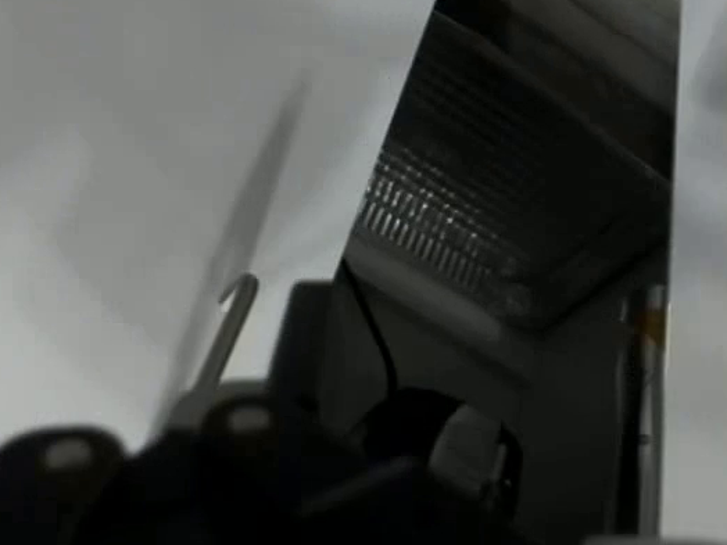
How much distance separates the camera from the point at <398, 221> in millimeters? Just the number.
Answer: 1235
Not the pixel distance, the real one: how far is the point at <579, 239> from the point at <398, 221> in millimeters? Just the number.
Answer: 218
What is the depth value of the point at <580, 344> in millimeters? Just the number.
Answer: 1177
